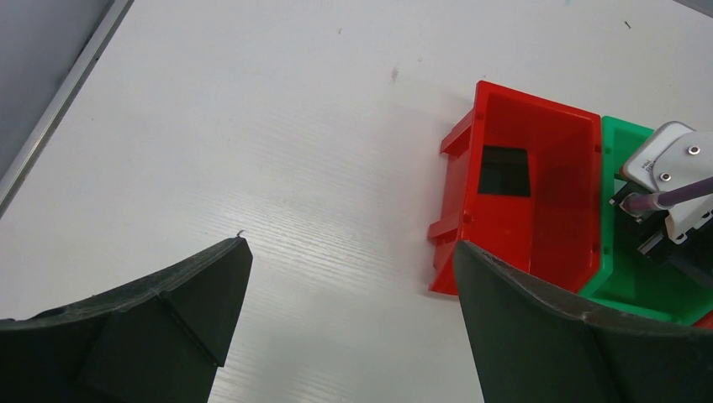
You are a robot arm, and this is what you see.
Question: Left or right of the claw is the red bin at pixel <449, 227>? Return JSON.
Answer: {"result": "right"}

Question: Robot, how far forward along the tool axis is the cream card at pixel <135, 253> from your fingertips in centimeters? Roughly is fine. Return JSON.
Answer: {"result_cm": null}

